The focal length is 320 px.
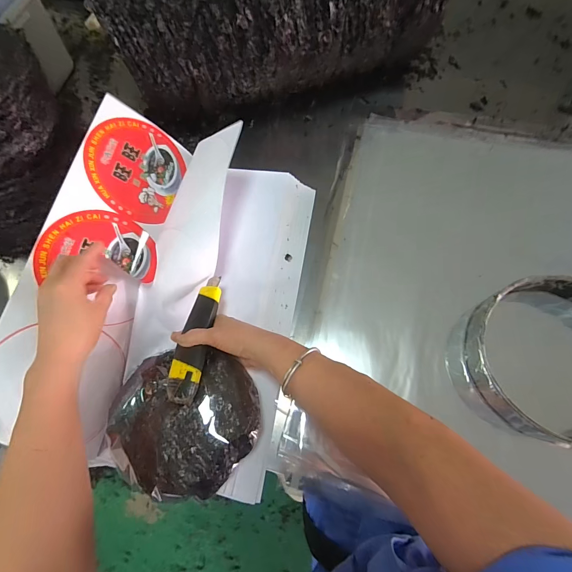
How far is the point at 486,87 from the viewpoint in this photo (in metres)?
0.604

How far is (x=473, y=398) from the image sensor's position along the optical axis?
388mm

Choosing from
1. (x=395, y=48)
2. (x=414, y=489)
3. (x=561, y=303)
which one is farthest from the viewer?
(x=395, y=48)

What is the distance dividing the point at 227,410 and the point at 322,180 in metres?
0.514

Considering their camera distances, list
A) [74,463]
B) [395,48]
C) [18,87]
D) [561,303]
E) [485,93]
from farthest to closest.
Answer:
[485,93], [395,48], [561,303], [18,87], [74,463]

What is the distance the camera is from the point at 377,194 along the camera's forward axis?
1.644ft

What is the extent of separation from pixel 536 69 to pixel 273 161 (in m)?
0.512

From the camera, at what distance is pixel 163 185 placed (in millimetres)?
459

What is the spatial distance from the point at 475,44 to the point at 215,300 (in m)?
0.721

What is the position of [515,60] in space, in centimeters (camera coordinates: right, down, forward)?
(43.3, -42.6, 62.8)

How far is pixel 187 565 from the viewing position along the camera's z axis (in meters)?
0.836

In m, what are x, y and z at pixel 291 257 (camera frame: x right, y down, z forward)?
(0.007, -0.042, 0.474)

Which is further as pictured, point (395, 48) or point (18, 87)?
point (395, 48)

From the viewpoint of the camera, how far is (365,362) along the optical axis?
40.1cm

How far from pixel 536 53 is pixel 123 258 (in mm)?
840

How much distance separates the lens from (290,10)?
1.422ft

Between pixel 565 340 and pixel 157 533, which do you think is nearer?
pixel 565 340

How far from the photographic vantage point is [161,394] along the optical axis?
1.148 feet

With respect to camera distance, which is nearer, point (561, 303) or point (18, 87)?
point (18, 87)

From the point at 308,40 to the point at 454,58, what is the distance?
0.341 m

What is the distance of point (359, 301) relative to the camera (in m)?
0.433

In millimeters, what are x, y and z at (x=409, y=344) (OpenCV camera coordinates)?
(159, 76, 413)

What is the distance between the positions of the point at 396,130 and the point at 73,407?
59.7 cm
